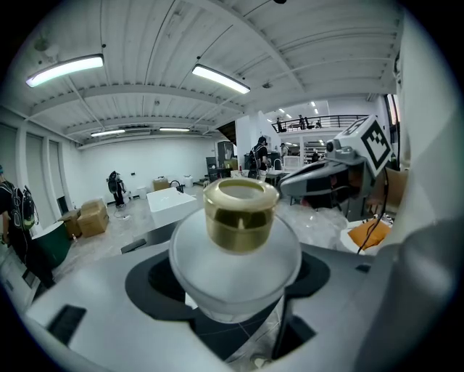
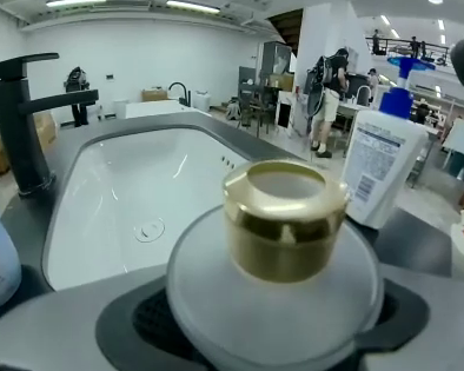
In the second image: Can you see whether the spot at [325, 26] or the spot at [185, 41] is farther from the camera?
the spot at [185, 41]

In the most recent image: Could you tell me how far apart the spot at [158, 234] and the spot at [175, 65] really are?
18.4 feet

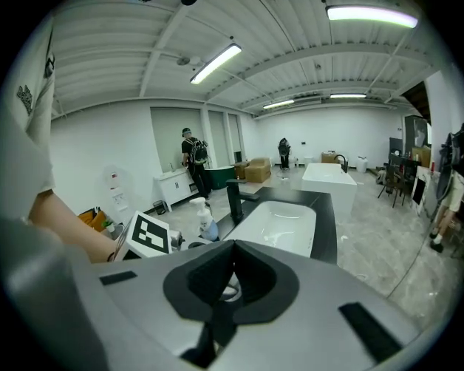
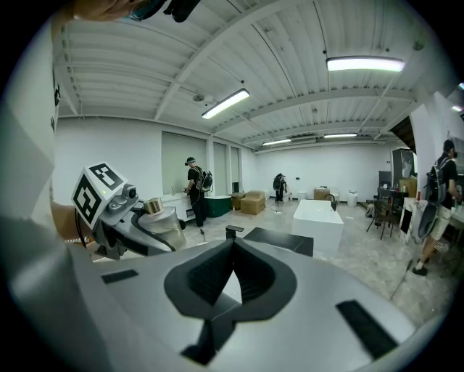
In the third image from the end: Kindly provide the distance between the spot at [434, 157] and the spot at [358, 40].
13.9 feet

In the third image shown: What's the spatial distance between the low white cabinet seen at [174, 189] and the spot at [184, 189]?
0.8 feet

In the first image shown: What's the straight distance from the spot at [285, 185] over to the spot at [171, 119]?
15.2 feet

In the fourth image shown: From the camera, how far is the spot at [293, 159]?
16.3 feet

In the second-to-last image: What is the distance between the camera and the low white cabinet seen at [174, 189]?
8.3 feet

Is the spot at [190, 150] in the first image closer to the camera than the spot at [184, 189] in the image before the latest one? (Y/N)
N

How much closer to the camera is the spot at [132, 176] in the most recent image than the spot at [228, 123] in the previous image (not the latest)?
6.5 feet

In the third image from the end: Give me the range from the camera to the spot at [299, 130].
10.5 feet

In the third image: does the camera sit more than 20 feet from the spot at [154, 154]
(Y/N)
N

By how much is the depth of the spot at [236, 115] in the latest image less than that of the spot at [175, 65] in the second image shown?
5.4 feet

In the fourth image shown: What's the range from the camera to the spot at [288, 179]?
17.3 feet

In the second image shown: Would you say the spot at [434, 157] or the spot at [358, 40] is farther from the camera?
the spot at [358, 40]

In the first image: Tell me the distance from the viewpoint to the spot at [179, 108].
9.4 feet

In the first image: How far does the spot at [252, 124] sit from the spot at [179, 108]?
7.9 feet

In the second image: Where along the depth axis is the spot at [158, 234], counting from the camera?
1.2 feet

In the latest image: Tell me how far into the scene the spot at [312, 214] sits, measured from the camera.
5.3 feet

